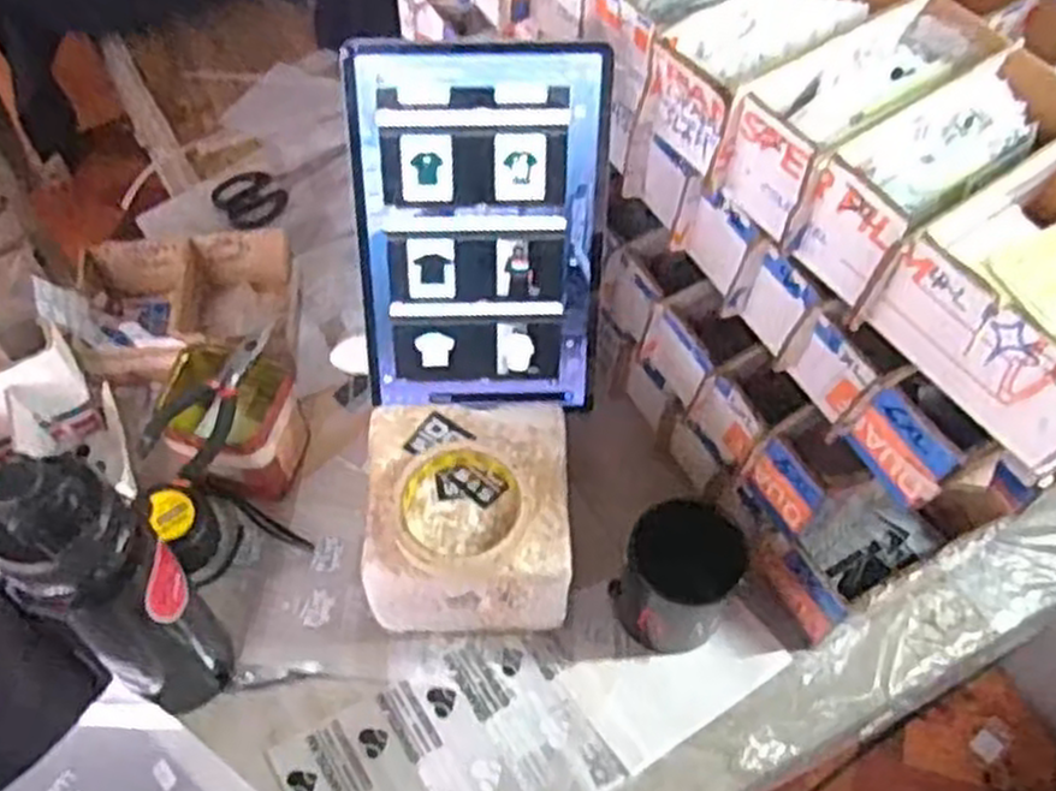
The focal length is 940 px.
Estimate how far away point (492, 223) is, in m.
0.61
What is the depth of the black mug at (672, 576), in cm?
66.4
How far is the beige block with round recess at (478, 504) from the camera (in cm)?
67.3
